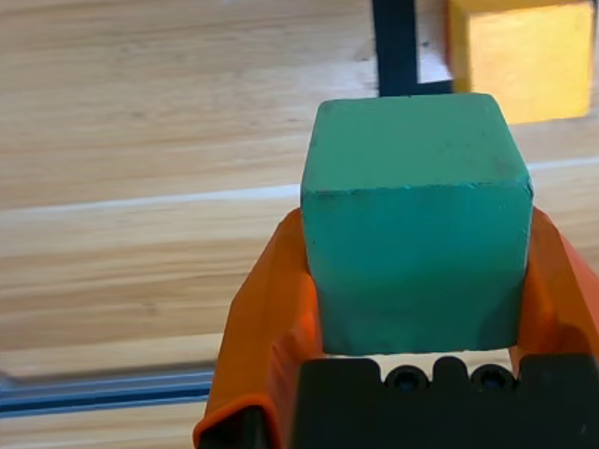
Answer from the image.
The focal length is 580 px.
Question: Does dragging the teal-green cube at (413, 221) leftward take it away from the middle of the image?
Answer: no

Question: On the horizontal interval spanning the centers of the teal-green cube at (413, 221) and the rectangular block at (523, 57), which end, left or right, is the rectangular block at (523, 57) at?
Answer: right

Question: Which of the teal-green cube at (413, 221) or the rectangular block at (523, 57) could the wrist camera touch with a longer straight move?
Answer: the rectangular block

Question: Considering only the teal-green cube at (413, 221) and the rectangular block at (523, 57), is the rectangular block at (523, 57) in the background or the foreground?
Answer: the background

